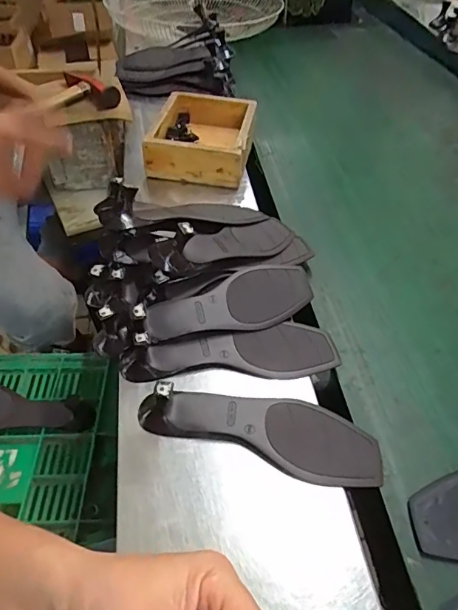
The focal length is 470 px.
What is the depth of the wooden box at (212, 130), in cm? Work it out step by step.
Edge pixels: (143, 138), (249, 152)
True size: about 17.4 cm
Apparent size = sqrt((249 - 143)^2 + (152 - 138)^2) = 107 px
Distance from the camera = focal length * true size / apparent size = 470 * 17.4 / 107 = 76.4 cm
